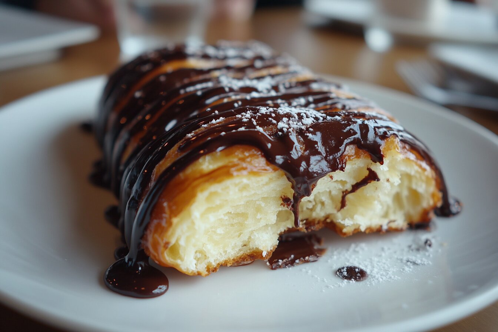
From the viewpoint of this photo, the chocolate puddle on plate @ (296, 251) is 7.1 in away.
